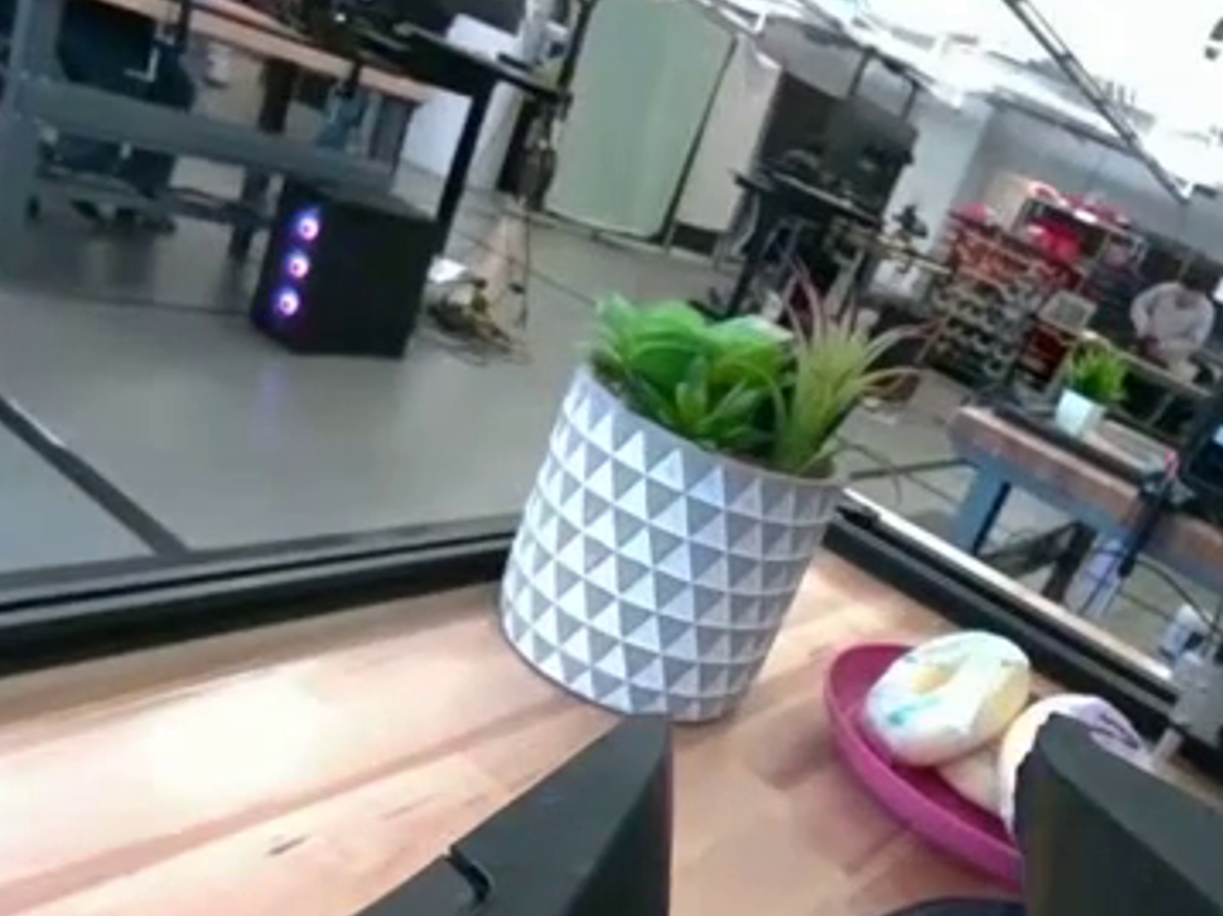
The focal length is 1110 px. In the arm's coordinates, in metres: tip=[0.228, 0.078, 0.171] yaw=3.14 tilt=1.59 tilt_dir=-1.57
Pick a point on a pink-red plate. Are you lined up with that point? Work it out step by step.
Pink-red plate: pixel (910, 791)
Spot straight below the gripper: below the image
Gap right in the image ≈ 0.129 m
Gap up in the image ≈ 0.349 m
Image right, in the arm's axes = (cos(yaw), sin(yaw)) = (cos(3.14), sin(3.14)) = (-1.000, 0.002)
Image up, in the arm's axes = (-sin(yaw), cos(yaw)) = (-0.002, -1.000)
Move = gap right · image right + gap up · image up = 0.129 · (-1.000, 0.002) + 0.349 · (-0.002, -1.000) = (-0.130, -0.349) m
Target = tip + move = (0.228, 0.078) + (-0.130, -0.349) = (0.098, -0.271) m
Length of the move = √((-0.130)² + (-0.349)²) = 0.372 m
Lined up (within 0.02 m)? 0.372 ≥ 0.02, so no
